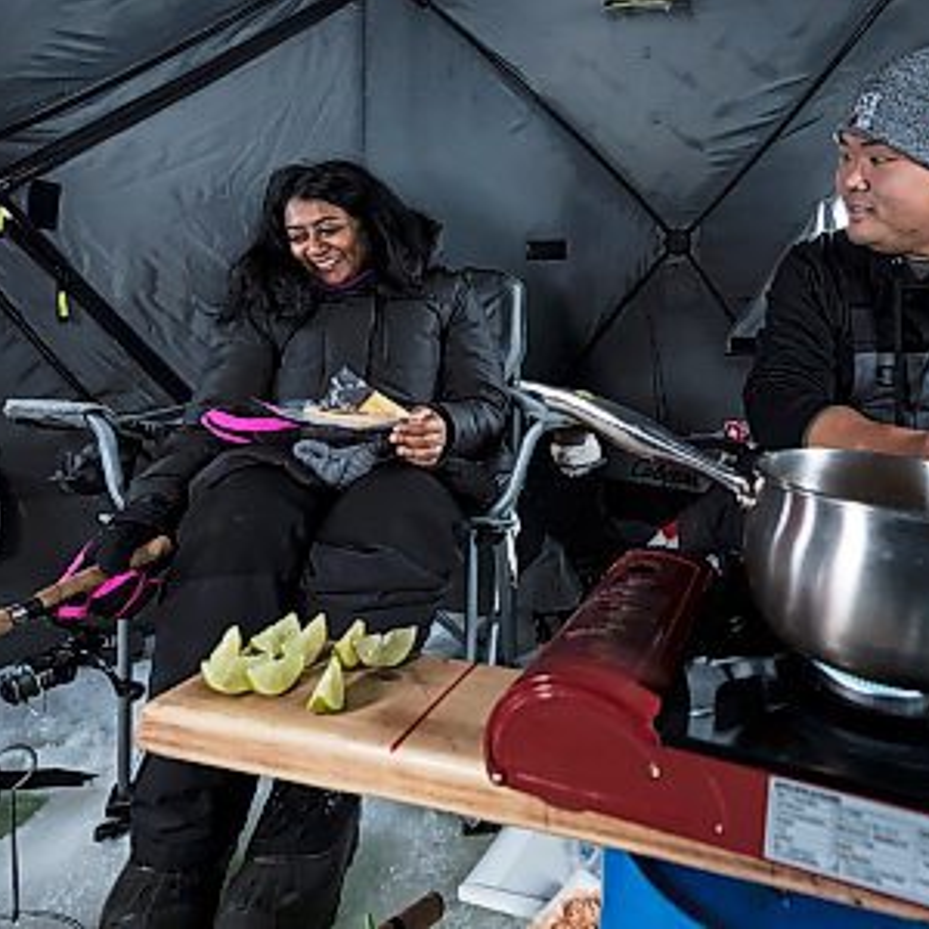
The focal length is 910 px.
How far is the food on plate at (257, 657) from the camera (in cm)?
81.2
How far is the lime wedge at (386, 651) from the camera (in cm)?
88.2
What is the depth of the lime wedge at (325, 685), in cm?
76.5
